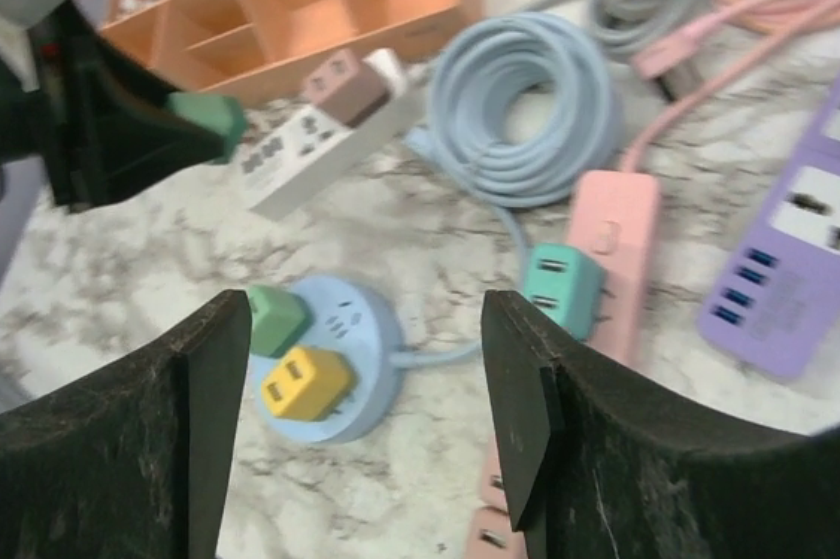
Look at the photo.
Query: How far does the purple power strip @ x=837, y=196 sit to either side of the jaws? Use a full sentence.
Result: Relative to the jaws, the side-to-side position of the purple power strip @ x=837, y=196 is 20.8 cm to the right.
Query: How far does the green plug @ x=214, y=111 sit to either side of the jaws? Use a full sentence.
Result: I need to move sideways to line up with the green plug @ x=214, y=111, and the move is 10.0 cm to the left.
Query: Estimate the left/right move needed to align the gripper with the pink power strip @ x=618, y=196. Use a full sentence.
Result: To be in line with the pink power strip @ x=618, y=196, the fingertips should slide 12.7 cm to the right.
Query: What's the along-axis gap between the gripper tips and the pink power strip @ x=618, y=196? Use a full sentence.
Result: To be level with the pink power strip @ x=618, y=196, the gripper must still advance 14.9 cm.
Query: Forward gap along the gripper's pointing direction between gripper tips and the green plug @ x=214, y=111? Use a full sentence.
Result: The fingertips would draw even with the green plug @ x=214, y=111 after a forward move of 21.9 cm.
